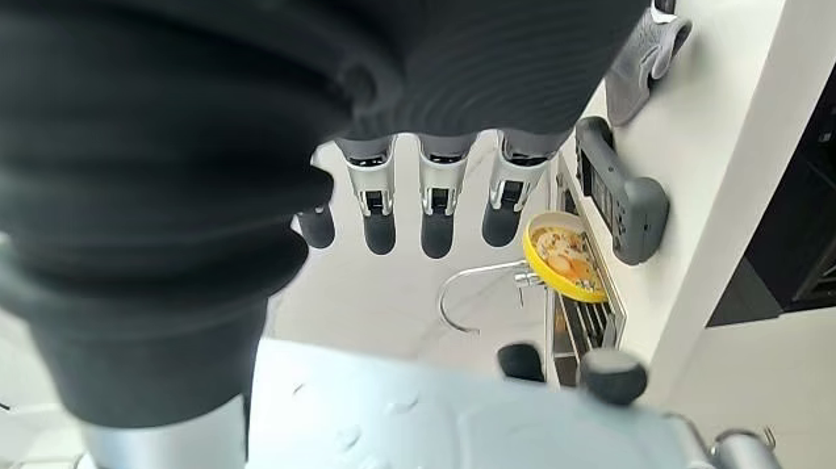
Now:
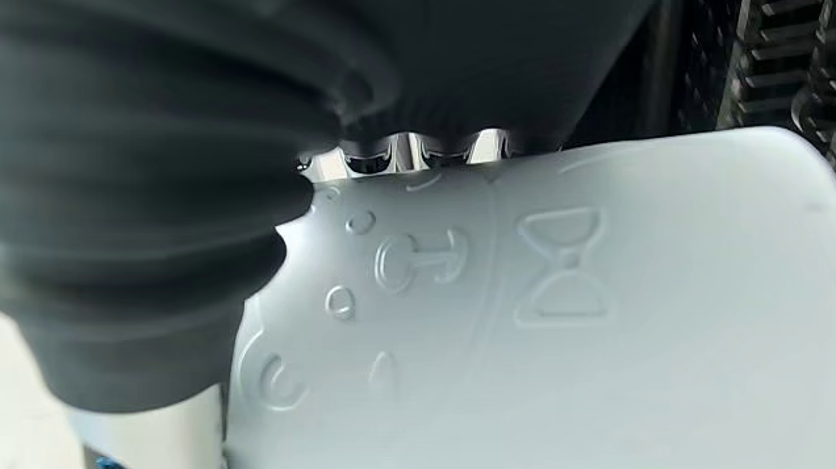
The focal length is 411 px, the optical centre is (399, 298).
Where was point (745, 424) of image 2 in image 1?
out of view
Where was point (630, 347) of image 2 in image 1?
out of view
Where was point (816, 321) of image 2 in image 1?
out of view
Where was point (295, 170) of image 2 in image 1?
on the gripper
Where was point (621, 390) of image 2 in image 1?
out of view
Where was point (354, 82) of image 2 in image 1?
on the gripper
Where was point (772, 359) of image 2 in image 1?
out of view
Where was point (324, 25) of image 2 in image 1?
on the gripper
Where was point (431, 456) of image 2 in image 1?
out of view
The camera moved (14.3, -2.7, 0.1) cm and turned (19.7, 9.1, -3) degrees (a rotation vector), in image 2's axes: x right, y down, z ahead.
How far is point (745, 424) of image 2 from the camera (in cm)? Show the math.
In image 1: out of view, so can't triangulate
Depth by eye: about 6.3 cm
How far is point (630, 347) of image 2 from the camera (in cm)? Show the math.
In image 1: out of view, so can't triangulate
Depth by eye: about 6.9 cm
